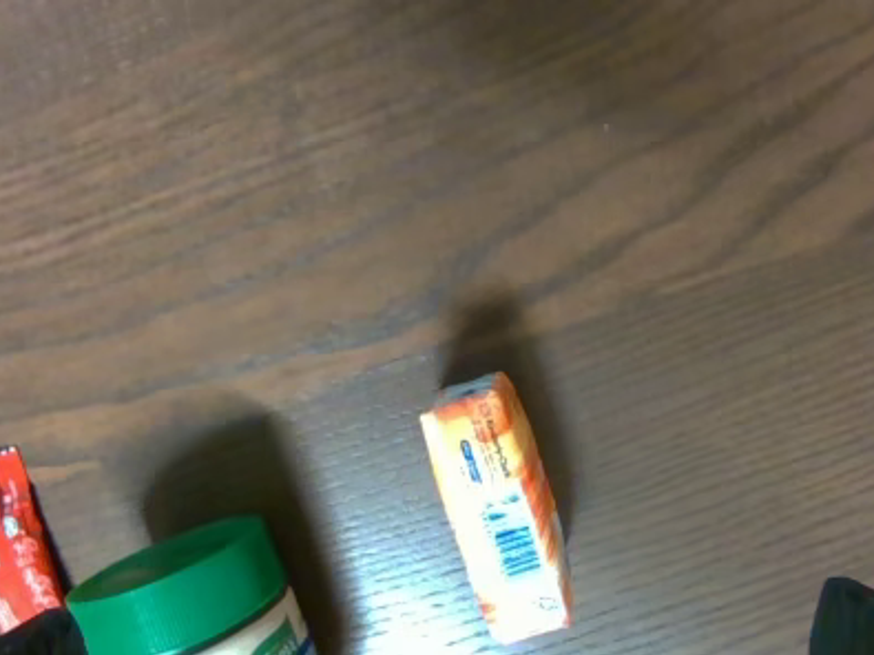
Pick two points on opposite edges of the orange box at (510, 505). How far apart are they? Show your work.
Physical size ≈ 3.0 cm
Edges: (452, 524), (549, 494)
Size in the image = √((549 - 452)² + (524 - 494)²) = 102 px
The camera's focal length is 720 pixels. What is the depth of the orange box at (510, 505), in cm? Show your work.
Depth = focal length · physical size / size in the image = 720 · 3.0 / 102 = 21.2 cm
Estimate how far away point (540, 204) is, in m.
0.249
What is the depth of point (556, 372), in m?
0.256
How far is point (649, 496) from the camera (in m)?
0.259
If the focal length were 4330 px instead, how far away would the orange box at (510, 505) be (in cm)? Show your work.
Depth = focal length · physical size / size in the image = 4330 · 3.0 / 102 = 127.4 cm
